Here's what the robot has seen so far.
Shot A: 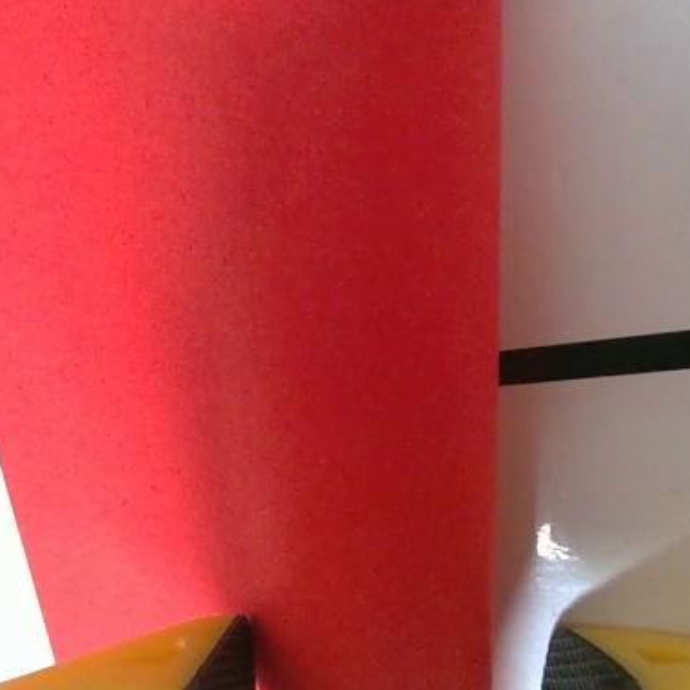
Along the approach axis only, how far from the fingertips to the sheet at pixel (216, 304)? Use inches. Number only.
0.6
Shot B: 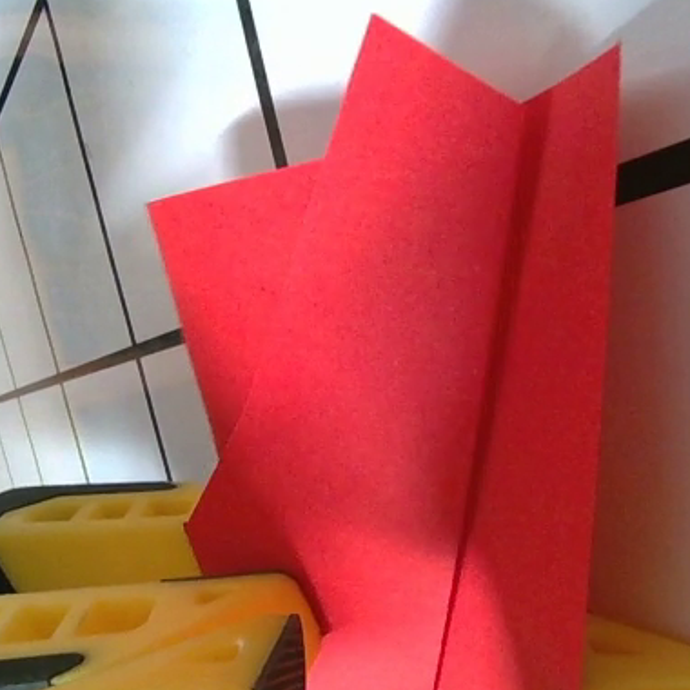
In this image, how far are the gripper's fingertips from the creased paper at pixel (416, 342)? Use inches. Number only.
1.6
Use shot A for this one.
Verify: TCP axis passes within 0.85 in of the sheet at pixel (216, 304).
no
